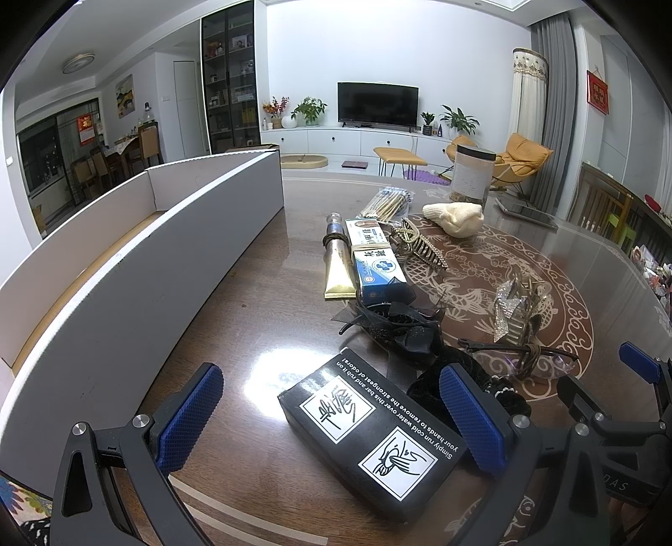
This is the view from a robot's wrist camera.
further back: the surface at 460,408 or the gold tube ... the gold tube
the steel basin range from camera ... not in frame
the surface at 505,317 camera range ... 20 cm
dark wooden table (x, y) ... 261,319
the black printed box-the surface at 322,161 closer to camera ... the black printed box
